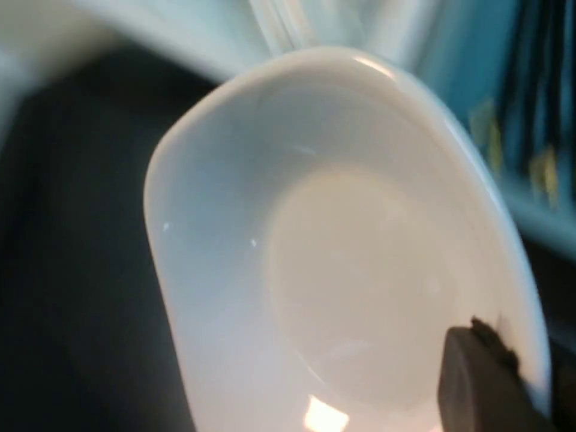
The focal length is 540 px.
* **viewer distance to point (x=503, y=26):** 34.5 cm.
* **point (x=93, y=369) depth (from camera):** 34.2 cm.
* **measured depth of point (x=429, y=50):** 27.8 cm.
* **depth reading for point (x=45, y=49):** 37.2 cm.
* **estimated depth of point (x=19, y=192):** 36.0 cm.
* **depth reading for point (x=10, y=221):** 35.7 cm.
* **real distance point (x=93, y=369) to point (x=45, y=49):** 21.5 cm.
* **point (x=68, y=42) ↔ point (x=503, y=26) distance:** 28.4 cm.
